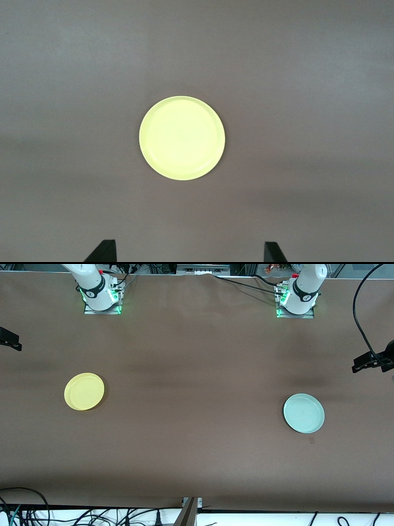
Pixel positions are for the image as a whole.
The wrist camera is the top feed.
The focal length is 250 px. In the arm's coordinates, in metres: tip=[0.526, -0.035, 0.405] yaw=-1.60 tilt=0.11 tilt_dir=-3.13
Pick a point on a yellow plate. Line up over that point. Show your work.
Yellow plate: pixel (182, 137)
Spot straight below the gripper: (201, 143)
Offset right in the picture: about -0.042 m
Offset up in the picture: about 0.014 m
Picture right, in the arm's axes = (cos(yaw), sin(yaw)) = (cos(-1.60), sin(-1.60)) = (-0.029, -1.000)
Picture up, in the arm's axes = (-sin(yaw), cos(yaw)) = (1.000, -0.029)
Move = offset right * picture right + offset up * picture up = -0.042 * (-0.029, -1.000) + 0.014 * (1.000, -0.029) = (0.015, 0.042) m
Target = tip + move = (0.526, -0.035) + (0.015, 0.042) = (0.541, 0.007) m
Length of the move = sqrt(0.015^2 + 0.042^2) = 0.045 m
Lined up to begin with (within 0.02 m)? 0.045 >= 0.02, so no
